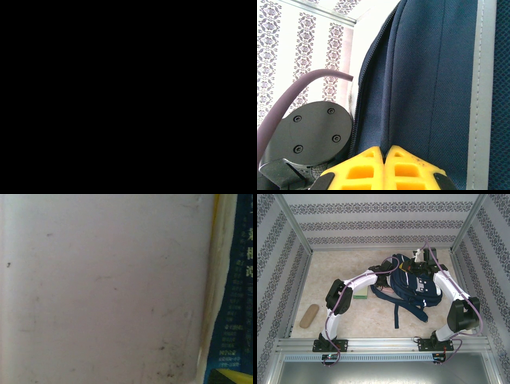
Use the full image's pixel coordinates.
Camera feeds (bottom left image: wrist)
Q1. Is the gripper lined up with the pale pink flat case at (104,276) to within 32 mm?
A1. No.

